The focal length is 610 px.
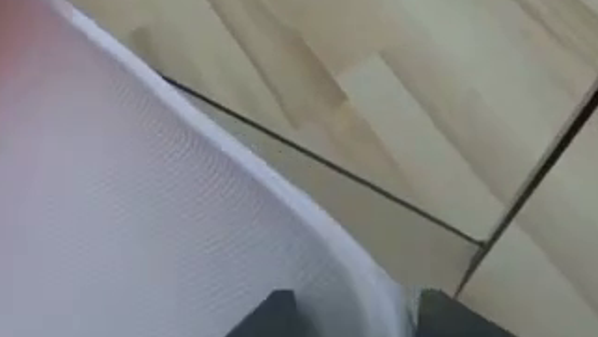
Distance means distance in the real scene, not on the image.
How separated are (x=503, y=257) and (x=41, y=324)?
0.158m

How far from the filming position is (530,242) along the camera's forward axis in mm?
221

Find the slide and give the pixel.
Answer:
(358,306)

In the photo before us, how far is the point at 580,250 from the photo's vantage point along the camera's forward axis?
22.0 centimetres

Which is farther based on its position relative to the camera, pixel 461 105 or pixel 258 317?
pixel 461 105

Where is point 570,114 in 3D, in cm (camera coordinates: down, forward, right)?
(-2.2, 24.6, 11.1)

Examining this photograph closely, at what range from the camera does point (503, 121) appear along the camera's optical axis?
246 mm

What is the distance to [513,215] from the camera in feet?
0.744

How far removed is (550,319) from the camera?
0.682 feet

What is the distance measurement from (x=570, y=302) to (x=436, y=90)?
99 mm

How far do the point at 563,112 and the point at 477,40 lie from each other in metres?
0.048

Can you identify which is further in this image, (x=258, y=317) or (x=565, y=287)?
(x=565, y=287)

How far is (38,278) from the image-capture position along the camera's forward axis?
0.430ft

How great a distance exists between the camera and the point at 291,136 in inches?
9.67

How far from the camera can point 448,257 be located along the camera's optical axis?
0.219 meters

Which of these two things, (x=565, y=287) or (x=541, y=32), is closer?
(x=565, y=287)

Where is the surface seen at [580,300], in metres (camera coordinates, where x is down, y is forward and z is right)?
(0.047, 0.211, 0.100)

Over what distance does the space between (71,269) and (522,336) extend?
15.2cm
